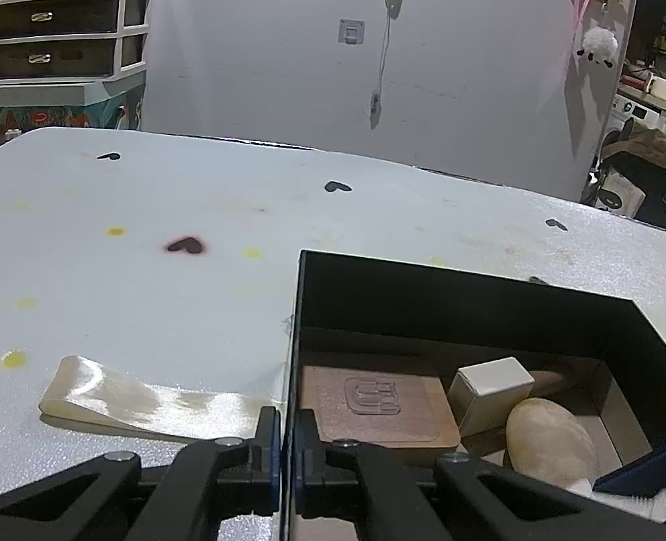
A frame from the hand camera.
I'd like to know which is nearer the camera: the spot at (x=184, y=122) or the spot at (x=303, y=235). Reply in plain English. The spot at (x=303, y=235), it seems.
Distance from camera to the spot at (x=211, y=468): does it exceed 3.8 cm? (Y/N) Y
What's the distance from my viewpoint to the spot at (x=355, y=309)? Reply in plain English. Depth: 25.4 cm.
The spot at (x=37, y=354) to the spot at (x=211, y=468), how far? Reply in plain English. Roughly 20.8 cm in a straight line.
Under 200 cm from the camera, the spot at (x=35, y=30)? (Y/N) Y
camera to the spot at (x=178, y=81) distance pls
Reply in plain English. I'd estimate 109.7 cm.
